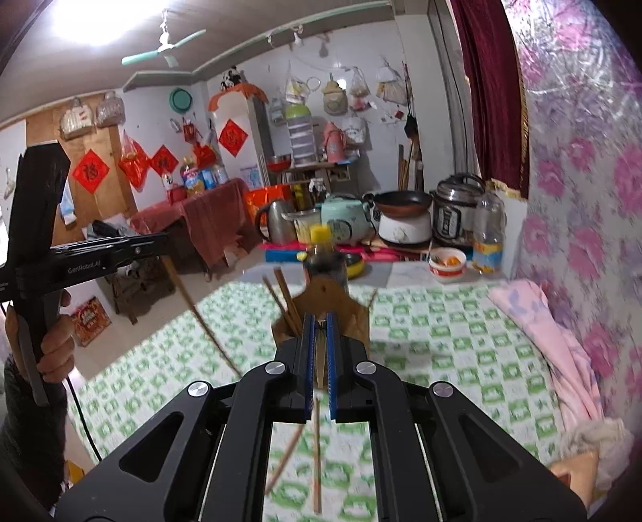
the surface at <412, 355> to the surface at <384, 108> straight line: 232.7 centimetres
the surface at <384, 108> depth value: 203.3 centimetres
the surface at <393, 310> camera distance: 59.5 centimetres
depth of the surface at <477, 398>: 30.1 centimetres
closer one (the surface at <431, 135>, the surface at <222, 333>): The surface at <222, 333>
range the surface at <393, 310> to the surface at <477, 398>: 32.1 centimetres
